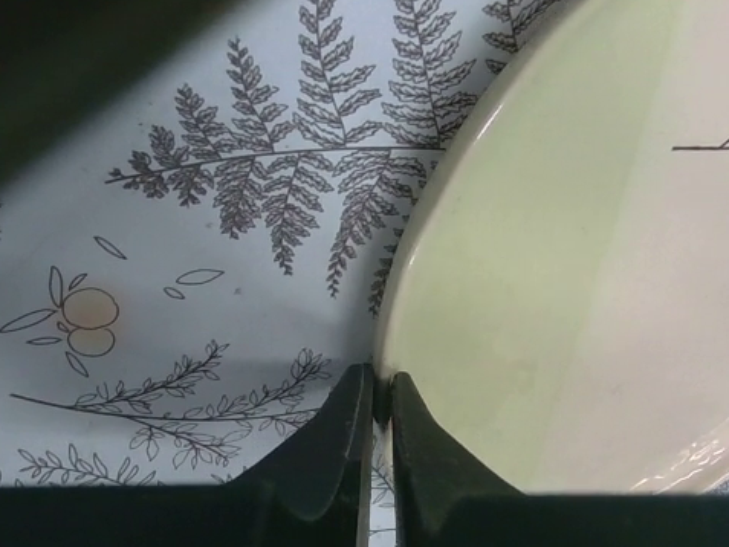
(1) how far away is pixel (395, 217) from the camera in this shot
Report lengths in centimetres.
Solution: about 13.5 cm
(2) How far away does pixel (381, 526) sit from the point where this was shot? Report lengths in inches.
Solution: about 7.4 in
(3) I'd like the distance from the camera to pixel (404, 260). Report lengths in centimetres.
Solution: about 13.6 cm
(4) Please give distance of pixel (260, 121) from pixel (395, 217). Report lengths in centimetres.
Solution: about 3.7 cm
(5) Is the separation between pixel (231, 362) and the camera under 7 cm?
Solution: no
